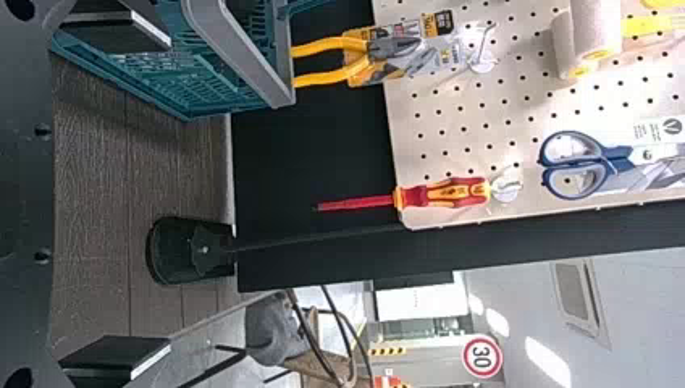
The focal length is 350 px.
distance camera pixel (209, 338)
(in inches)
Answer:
66.6
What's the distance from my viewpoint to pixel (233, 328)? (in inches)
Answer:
75.4
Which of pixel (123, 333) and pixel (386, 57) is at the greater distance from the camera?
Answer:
pixel (386, 57)
